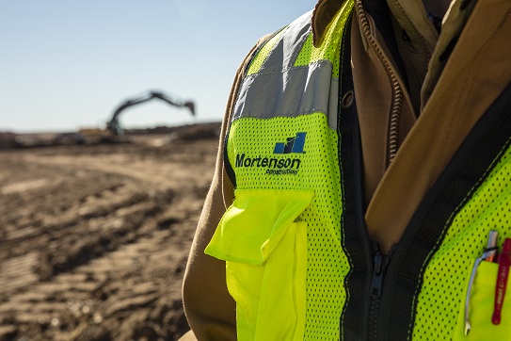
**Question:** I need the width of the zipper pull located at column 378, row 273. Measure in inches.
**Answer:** ~0.4 in

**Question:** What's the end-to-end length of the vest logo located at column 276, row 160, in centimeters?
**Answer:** ~7.4 cm

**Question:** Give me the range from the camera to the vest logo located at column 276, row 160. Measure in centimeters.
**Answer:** ~101.5 cm

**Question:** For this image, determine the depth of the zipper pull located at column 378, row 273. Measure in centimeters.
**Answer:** ~89.1 cm

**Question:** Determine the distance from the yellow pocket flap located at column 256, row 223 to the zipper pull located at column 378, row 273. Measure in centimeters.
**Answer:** ~16.7 cm

